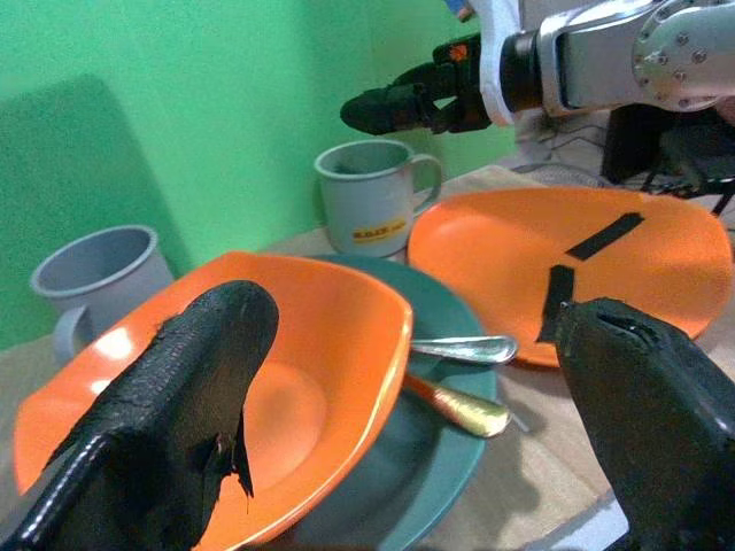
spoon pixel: [458, 348]
